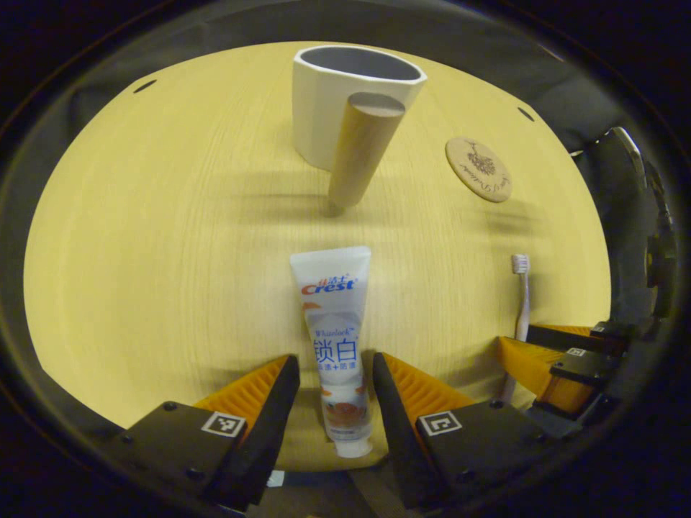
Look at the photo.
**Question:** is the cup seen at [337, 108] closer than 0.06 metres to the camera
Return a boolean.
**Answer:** false

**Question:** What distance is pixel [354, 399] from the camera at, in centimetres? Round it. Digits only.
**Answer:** 13

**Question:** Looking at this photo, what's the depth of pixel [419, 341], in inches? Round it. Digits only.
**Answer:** 7

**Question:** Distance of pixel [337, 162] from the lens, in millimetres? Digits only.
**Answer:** 129

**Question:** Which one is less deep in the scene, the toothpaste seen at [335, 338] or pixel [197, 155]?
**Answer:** toothpaste seen at [335, 338]

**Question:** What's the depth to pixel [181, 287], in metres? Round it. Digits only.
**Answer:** 0.14

